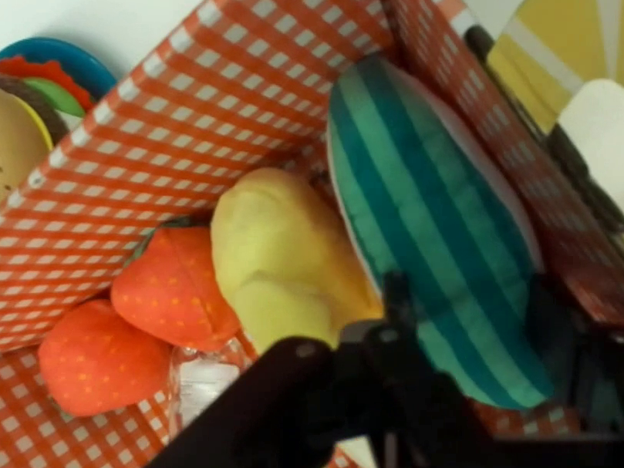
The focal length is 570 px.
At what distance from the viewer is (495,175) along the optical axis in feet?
0.510

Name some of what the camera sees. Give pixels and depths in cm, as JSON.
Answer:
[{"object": "yellow toy", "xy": [279, 242], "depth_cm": 19.2}, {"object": "basket", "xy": [226, 68], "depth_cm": 15.4}]

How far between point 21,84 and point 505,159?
202 millimetres

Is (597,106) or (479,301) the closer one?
(479,301)

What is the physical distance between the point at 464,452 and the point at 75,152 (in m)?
0.129

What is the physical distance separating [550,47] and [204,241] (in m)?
0.152

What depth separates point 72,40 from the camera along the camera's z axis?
279 mm

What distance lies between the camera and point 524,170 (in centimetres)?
14.2

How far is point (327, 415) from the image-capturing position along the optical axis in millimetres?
117

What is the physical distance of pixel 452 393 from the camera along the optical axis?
9.6 cm

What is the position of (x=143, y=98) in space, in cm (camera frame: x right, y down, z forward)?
(-4.3, -3.5, 15.1)

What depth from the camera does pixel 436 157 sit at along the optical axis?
15.2cm

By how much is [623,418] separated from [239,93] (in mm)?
129

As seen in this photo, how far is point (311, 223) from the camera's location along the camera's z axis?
0.638 ft

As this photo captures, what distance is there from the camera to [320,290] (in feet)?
0.626

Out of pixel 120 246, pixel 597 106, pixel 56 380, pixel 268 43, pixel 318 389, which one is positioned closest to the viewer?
pixel 318 389

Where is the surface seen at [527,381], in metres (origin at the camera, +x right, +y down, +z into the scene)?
(0.061, 0.041, 0.154)

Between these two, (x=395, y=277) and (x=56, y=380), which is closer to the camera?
(x=395, y=277)
